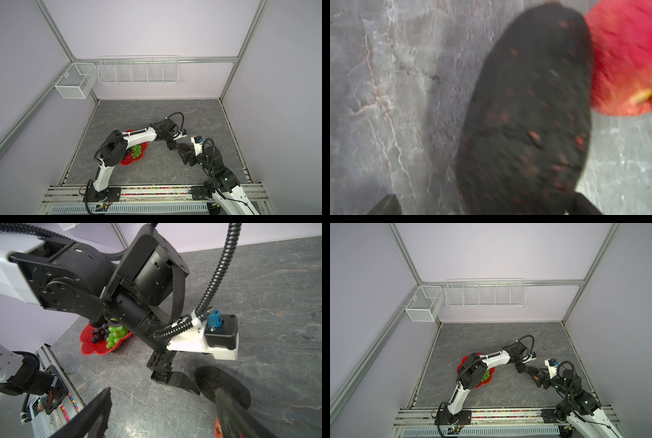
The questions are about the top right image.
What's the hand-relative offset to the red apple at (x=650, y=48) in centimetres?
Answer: 7.1 centimeters to the right, 6.4 centimeters up and 2.0 centimeters forward to reach the red apple at (x=650, y=48).
